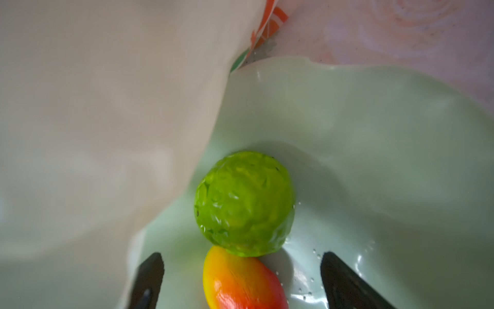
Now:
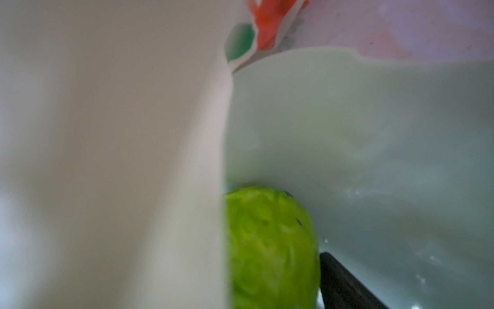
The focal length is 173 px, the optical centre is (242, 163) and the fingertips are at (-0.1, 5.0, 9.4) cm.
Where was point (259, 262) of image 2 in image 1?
[245, 181]
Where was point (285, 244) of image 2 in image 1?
[264, 175]
